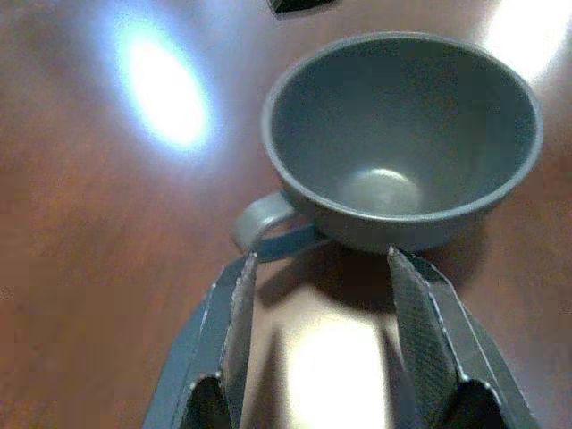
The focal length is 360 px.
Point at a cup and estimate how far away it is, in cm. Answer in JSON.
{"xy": [398, 134], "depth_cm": 18.8}
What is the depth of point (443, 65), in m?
0.161
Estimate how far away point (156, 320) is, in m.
0.170
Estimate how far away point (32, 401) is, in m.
0.156
